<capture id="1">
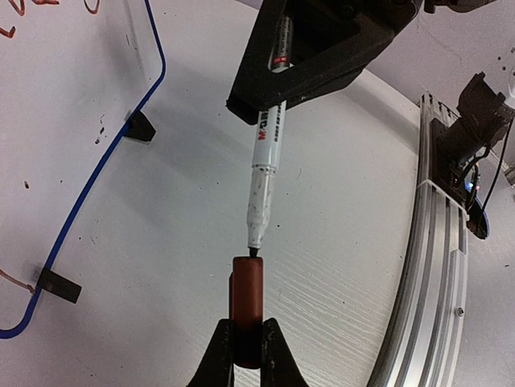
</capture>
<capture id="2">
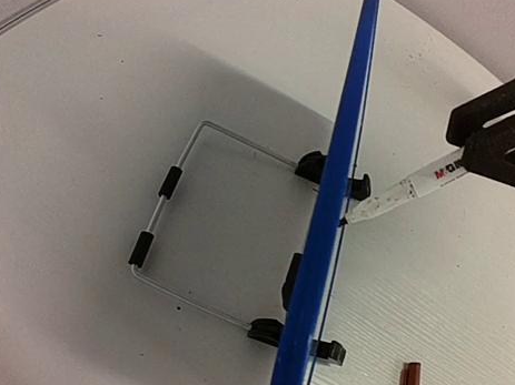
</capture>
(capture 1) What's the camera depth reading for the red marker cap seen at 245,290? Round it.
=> The depth is 4 inches.
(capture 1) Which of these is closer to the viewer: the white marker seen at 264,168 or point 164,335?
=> Pretty sure it's the white marker seen at 264,168.
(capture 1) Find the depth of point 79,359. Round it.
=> 5 inches.
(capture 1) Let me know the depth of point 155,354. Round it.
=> It's 6 inches away.
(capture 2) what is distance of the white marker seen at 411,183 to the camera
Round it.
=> I'd estimate 5 inches.
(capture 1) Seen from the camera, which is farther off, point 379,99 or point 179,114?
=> That's point 379,99.
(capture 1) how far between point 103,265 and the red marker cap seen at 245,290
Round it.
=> About 5 inches, straight-line.
